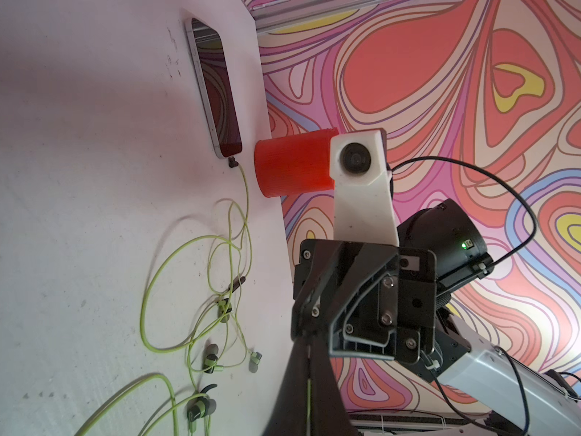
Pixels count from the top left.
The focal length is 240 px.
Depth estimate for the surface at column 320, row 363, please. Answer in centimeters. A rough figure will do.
8 centimeters

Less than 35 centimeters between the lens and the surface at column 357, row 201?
yes

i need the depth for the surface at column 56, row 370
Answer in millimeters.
141 millimeters

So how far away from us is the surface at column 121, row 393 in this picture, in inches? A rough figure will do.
7 inches

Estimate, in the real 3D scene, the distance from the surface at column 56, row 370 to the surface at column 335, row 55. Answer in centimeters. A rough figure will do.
63 centimeters

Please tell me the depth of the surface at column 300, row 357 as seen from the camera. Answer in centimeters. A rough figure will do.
8 centimeters

